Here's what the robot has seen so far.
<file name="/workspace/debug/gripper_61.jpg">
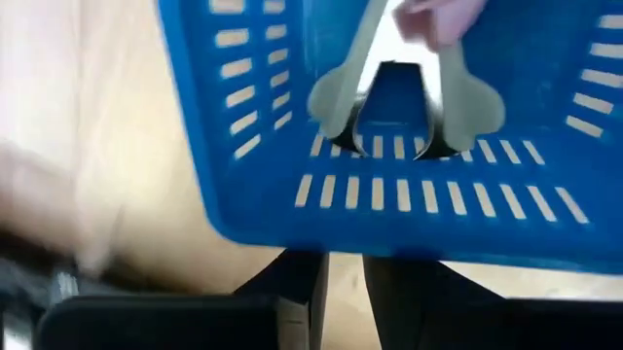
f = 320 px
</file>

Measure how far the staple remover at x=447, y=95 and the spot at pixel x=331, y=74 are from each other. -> approx. 40 millimeters
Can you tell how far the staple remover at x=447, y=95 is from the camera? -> approx. 100 millimeters
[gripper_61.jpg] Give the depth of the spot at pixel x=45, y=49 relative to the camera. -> approx. 127 millimeters
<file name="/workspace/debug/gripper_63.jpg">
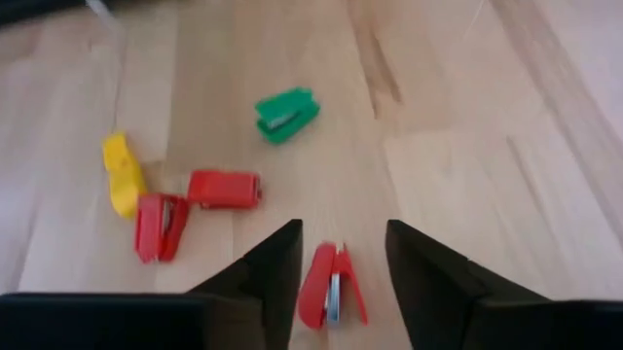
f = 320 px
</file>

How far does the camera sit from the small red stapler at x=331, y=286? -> approx. 147 millimeters
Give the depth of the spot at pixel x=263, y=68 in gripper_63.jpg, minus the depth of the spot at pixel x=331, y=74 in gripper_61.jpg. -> 116 millimeters
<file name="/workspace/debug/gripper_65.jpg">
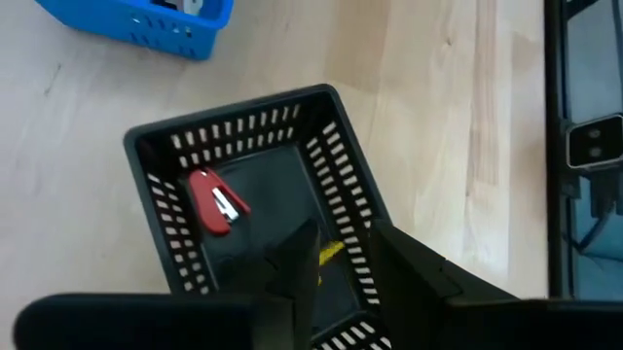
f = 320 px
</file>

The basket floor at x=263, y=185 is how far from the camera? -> approx. 214 millimeters
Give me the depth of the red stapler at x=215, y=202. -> approx. 191 millimeters
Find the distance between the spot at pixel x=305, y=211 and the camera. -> approx. 219 millimeters
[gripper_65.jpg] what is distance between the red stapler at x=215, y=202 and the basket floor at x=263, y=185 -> approx. 35 millimeters
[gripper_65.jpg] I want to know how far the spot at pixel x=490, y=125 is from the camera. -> approx. 297 millimeters
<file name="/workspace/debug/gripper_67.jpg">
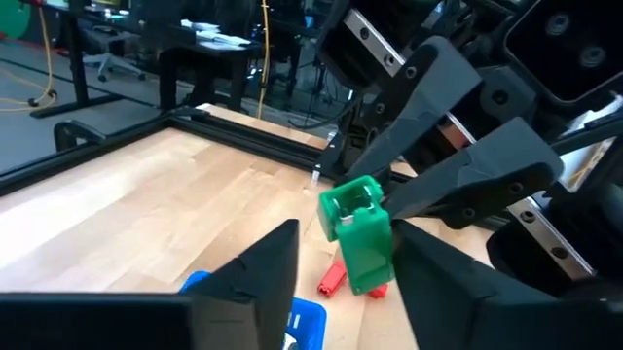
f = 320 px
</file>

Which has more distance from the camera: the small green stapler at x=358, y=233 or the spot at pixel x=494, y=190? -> the spot at pixel x=494, y=190
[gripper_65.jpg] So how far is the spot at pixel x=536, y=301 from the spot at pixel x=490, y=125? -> approx. 303 millimeters
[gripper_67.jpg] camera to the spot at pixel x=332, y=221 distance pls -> approx. 105 millimeters
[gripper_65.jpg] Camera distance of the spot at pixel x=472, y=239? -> approx. 261 millimeters
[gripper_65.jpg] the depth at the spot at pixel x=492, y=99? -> approx. 305 millimeters
